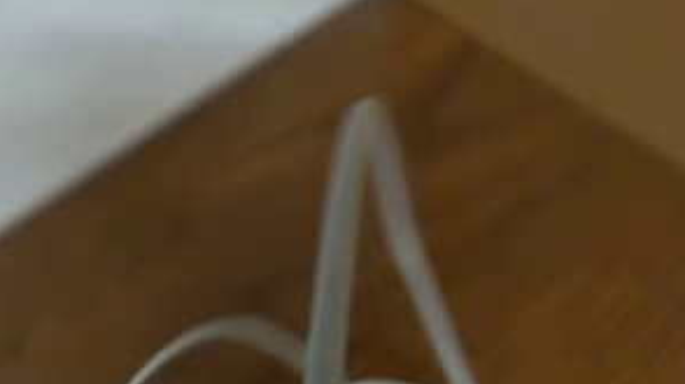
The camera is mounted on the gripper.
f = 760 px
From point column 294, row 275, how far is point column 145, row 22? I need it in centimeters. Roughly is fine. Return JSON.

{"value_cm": 13}

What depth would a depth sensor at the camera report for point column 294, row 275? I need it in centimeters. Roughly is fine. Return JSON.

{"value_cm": 32}

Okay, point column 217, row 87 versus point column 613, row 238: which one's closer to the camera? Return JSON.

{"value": "point column 613, row 238"}

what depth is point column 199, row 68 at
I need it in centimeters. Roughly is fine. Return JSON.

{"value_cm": 38}

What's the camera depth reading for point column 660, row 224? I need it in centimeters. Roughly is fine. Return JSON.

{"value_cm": 33}

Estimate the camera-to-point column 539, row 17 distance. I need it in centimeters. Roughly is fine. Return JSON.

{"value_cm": 37}

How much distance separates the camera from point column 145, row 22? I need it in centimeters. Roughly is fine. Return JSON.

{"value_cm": 34}

